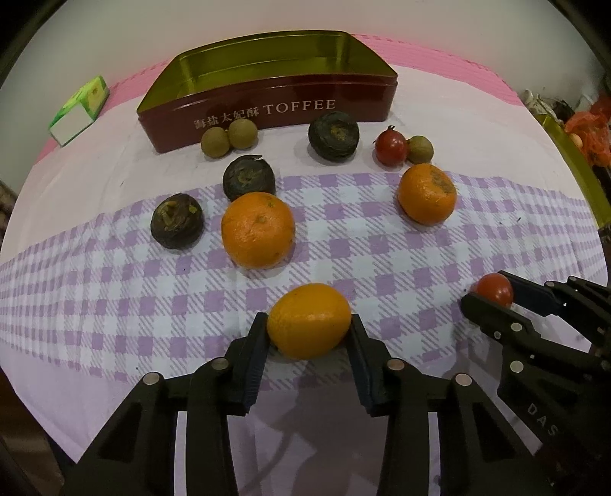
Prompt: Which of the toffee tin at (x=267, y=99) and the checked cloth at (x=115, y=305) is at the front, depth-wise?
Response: checked cloth

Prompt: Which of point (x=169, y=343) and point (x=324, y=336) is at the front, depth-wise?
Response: point (x=324, y=336)

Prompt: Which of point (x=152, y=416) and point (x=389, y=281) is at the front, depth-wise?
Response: point (x=152, y=416)

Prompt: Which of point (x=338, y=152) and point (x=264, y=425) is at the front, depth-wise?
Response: point (x=264, y=425)

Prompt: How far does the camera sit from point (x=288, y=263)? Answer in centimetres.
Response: 14.0

